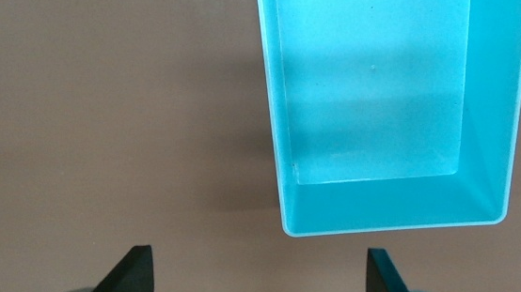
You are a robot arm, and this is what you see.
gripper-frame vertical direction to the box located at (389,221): down
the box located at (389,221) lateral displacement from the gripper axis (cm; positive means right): 12.5
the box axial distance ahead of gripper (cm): 22.6
